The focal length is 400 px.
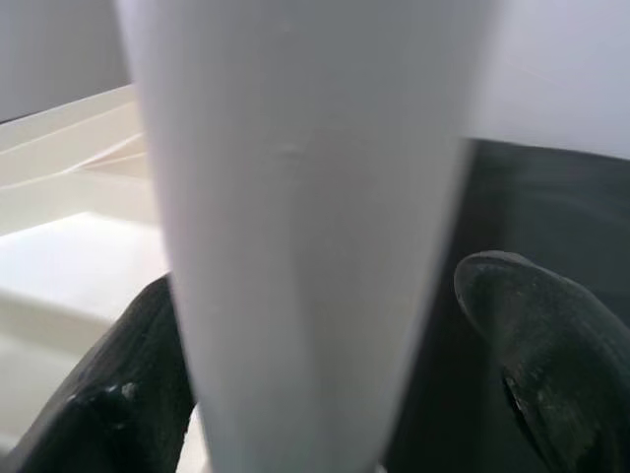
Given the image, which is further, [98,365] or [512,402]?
[512,402]

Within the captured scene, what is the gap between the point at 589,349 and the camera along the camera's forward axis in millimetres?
64

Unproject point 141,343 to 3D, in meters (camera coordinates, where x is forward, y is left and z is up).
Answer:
(0.065, 0.028, -0.019)

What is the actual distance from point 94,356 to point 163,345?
0.036ft

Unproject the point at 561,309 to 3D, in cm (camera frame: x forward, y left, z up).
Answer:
(7.4, -4.7, -1.5)

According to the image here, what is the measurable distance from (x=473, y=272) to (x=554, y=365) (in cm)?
2.5

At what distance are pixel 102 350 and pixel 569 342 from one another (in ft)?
0.240

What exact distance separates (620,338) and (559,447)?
24 mm

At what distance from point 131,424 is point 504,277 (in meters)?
0.070

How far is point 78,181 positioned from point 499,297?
0.907ft

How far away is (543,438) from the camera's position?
0.240 feet

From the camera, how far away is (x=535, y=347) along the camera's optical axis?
0.222ft

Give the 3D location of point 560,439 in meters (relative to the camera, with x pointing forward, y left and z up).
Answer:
(0.069, -0.043, -0.037)

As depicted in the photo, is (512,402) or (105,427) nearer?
(105,427)

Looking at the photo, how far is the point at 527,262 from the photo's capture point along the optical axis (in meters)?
0.089

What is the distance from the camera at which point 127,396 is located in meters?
0.060

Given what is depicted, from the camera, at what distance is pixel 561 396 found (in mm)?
63

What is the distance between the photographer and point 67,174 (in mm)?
273

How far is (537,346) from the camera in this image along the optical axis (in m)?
0.067

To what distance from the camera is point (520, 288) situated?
0.073 meters
